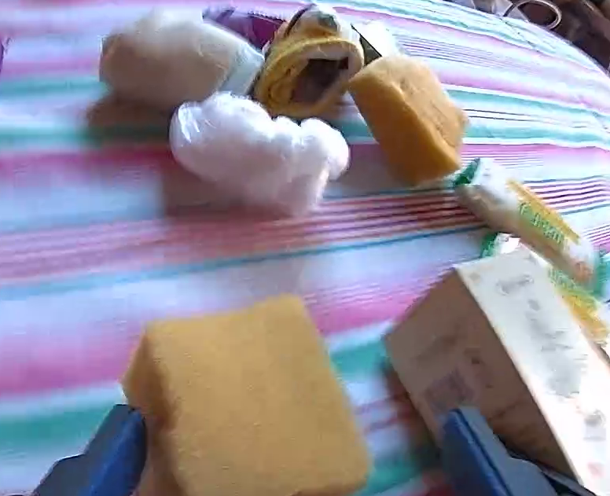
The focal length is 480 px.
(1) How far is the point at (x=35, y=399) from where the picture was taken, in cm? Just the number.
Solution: 12.9
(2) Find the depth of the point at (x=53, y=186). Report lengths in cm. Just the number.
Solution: 18.2
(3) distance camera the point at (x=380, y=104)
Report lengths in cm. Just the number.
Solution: 23.7
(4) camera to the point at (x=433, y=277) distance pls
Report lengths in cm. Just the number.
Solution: 22.2
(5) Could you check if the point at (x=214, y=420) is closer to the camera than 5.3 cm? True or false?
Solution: false
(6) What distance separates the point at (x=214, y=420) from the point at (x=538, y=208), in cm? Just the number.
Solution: 22.2
